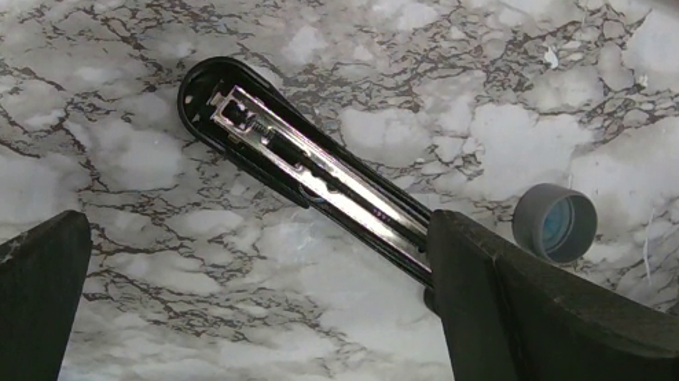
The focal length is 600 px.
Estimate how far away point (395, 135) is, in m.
0.234
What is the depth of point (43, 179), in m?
0.193
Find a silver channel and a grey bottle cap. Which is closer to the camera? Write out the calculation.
Silver channel: pixel (265, 124), depth ≈ 20.3 cm
Grey bottle cap: pixel (553, 220), depth ≈ 25.2 cm
Compare the depths: 20.3 < 25.2
Closer to the camera: silver channel
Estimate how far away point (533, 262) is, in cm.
10.8
